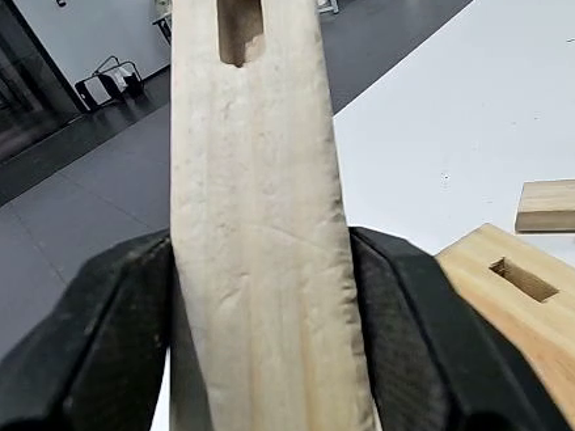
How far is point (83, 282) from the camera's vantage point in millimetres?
67

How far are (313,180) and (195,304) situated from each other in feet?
0.119

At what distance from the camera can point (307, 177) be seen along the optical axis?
3.43 inches

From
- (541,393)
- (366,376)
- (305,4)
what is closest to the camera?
(541,393)

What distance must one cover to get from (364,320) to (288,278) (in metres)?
0.018

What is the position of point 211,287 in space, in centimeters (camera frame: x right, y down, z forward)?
(-1.6, 1.5, 8.2)

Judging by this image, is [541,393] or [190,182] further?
[190,182]

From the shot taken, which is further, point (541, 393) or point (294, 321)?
point (294, 321)

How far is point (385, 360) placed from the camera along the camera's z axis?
70 mm

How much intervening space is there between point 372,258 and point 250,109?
4.6 cm

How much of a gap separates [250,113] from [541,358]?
20.6 centimetres

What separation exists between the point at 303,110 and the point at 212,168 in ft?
0.081

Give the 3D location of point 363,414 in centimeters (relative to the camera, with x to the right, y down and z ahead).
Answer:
(1.4, 3.6, 7.1)

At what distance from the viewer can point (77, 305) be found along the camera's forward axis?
6.2 cm

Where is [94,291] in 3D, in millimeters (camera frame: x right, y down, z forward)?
(-32, 12, 65)

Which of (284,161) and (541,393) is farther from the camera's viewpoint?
(284,161)

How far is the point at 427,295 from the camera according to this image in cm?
6.4

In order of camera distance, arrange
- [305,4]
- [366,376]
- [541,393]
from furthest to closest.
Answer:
[305,4], [366,376], [541,393]

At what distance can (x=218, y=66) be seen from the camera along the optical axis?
3.89 inches

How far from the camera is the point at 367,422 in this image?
71mm

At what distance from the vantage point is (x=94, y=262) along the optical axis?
0.072m

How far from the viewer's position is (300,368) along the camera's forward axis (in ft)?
0.244

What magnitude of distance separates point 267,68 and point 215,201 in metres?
0.036
